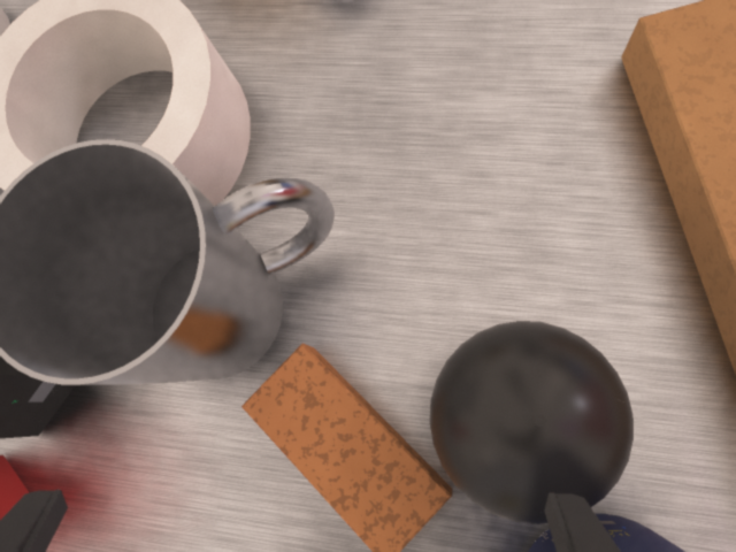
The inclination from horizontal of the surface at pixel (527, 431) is 10°.
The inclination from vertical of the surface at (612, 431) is 50°.
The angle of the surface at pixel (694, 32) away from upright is 90°.
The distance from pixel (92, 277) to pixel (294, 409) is 9.5 cm.
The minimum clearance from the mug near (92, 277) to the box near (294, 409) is 1.3 cm.
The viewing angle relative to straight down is 15°.
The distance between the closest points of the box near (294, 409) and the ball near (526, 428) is 0.7 cm.
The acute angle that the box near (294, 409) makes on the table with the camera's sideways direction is 45°.
